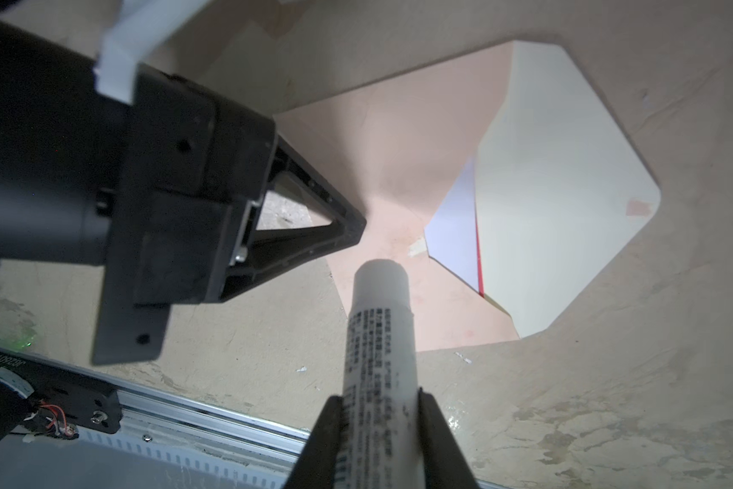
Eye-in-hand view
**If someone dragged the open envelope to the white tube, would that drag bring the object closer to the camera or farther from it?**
closer

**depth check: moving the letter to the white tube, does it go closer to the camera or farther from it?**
closer

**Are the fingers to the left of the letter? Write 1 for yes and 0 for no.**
1

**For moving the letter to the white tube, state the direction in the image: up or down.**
down

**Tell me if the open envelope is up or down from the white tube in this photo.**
up

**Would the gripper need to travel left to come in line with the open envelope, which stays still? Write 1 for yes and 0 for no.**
0

